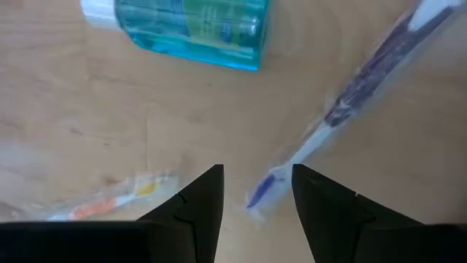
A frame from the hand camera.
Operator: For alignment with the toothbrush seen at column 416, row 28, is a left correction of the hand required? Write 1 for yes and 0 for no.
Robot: 0
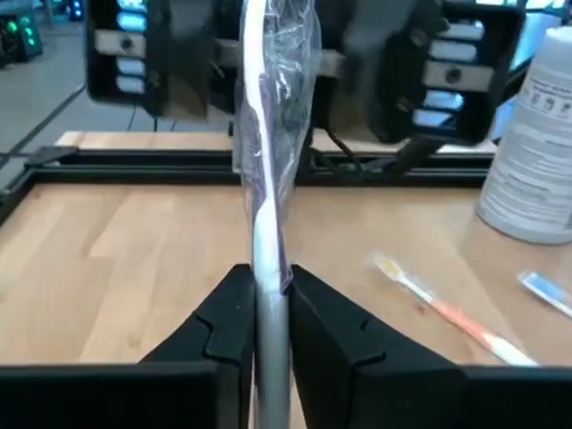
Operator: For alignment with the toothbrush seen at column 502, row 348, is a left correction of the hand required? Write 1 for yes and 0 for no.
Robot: 0
